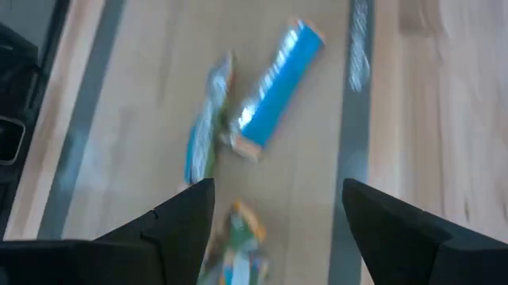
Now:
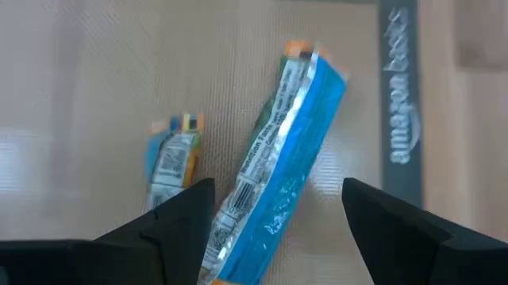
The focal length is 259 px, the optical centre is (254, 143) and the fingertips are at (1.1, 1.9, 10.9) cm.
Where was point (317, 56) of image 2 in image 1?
[304, 26]
